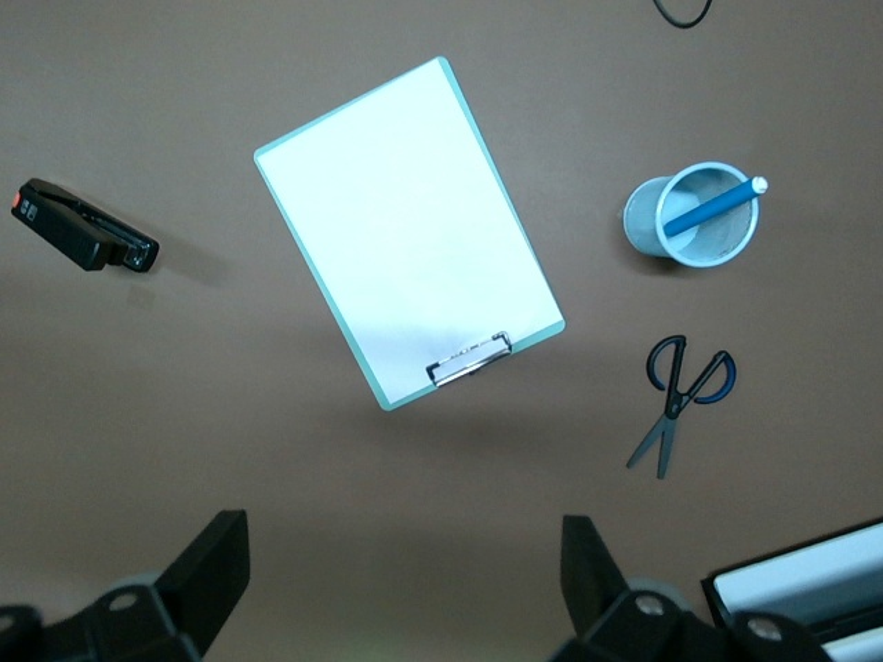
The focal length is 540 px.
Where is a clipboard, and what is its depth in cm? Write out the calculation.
Location: (388, 189)
Edge pixels: (347, 103), (479, 367)
Size in pixels = √((479 − 347)² + (367 − 103)²) = 295 px
Real size ≈ 30.6 cm
Depth = focal length × real size ÷ size in pixels = 540 × 30.6 ÷ 295 = 56.0 cm
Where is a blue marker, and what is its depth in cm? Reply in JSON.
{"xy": [755, 186], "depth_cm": 44.0}
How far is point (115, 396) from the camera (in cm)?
60.0
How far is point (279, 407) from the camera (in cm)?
59.8
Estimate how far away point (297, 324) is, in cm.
58.3
